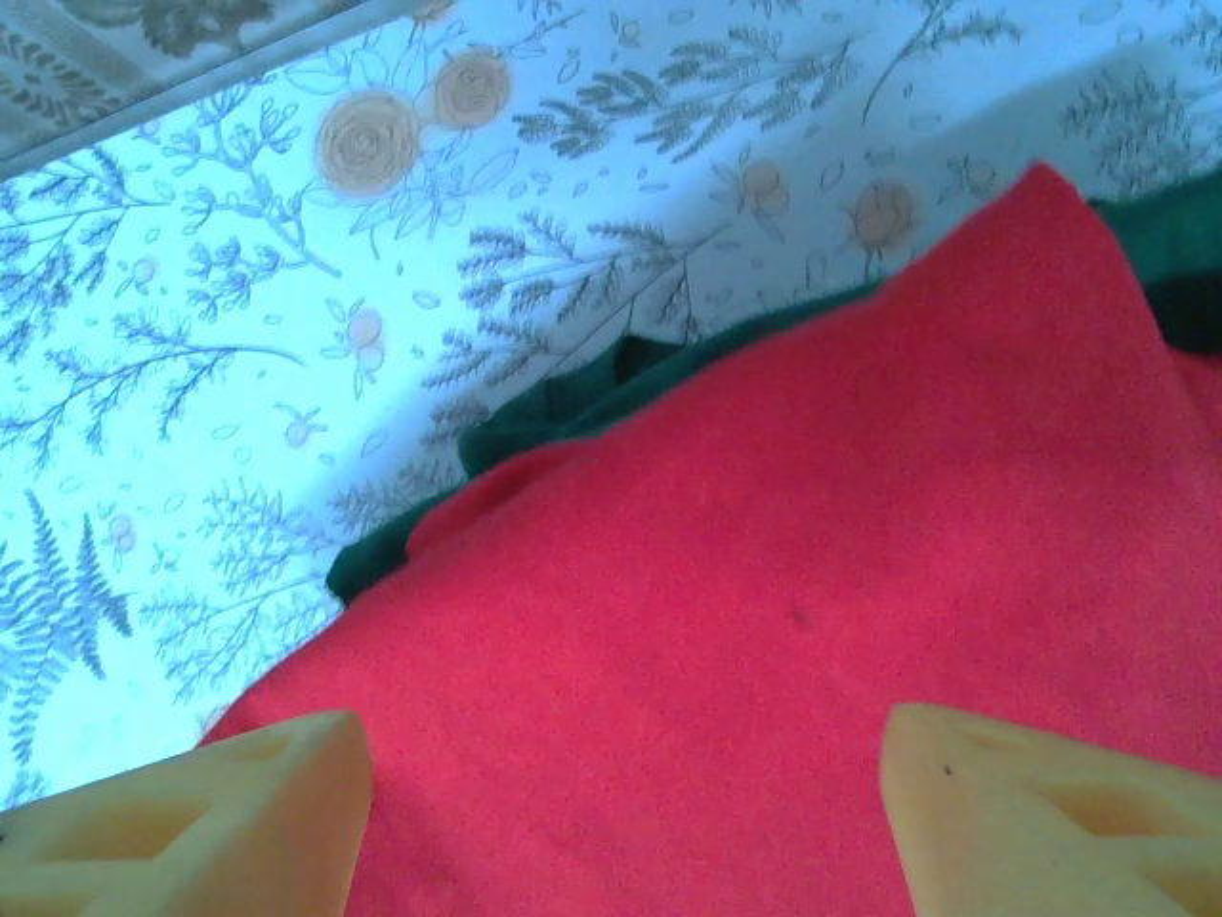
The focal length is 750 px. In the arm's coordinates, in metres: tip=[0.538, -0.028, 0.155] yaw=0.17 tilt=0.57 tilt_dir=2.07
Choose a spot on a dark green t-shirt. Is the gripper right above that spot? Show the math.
Dark green t-shirt: at (573, 392)
Spot straight below the gripper: (675, 669)
Gap right in the image ≈ -0.038 m
Gap up in the image ≈ 0.067 m
Image right, in the arm's axes = (cos(yaw), sin(yaw)) = (cos(0.17), sin(0.17)) = (0.986, 0.169)
Image up, in the arm's axes = (-sin(yaw), cos(yaw)) = (-0.169, 0.986)
Move = gap right * image right + gap up * image up = -0.038 * (0.986, 0.169) + 0.067 * (-0.169, 0.986) = (-0.049, 0.060) m
Target = tip + move = (0.538, -0.028) + (-0.049, 0.060) = (0.489, 0.032) m
Distance to move = sqrt((-0.049)^2 + 0.060^2) = 0.077 m
Lined up (within 0.02 m)? 0.077 >= 0.02, so no
